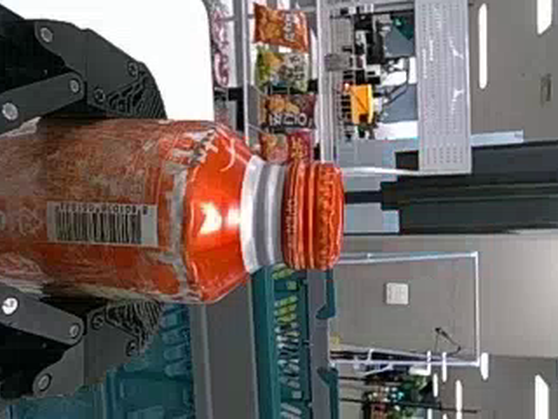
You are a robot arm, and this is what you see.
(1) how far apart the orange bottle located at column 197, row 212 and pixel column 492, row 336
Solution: 244 cm
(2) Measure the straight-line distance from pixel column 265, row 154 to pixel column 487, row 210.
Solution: 90 cm
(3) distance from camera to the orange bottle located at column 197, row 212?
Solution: 11 cm
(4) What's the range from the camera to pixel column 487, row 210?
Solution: 142 cm
